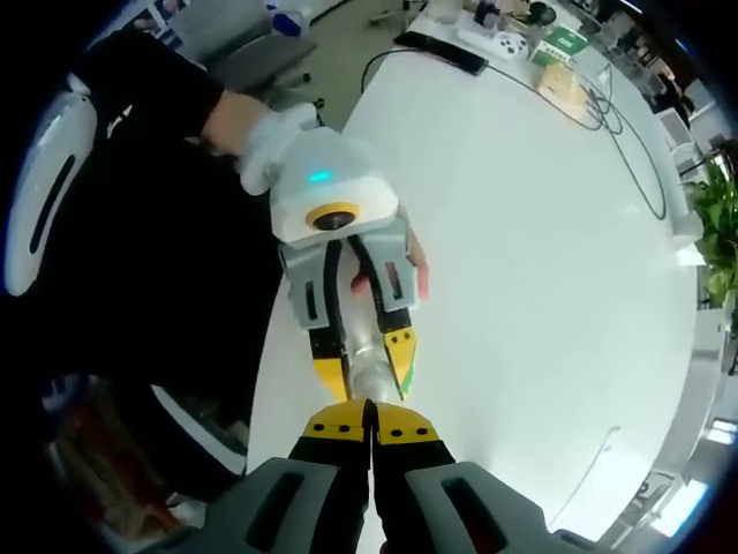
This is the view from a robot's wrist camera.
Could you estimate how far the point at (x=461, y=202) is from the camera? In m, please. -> It's roughly 0.243 metres from the lens.
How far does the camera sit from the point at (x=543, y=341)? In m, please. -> Maybe 0.236 metres.
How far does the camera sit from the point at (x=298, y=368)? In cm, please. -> 22.2 centimetres.
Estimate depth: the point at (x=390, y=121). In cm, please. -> Its depth is about 24.7 centimetres.
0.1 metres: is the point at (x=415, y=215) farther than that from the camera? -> Yes.
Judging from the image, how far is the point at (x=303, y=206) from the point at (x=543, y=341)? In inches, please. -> Around 11.1 inches.
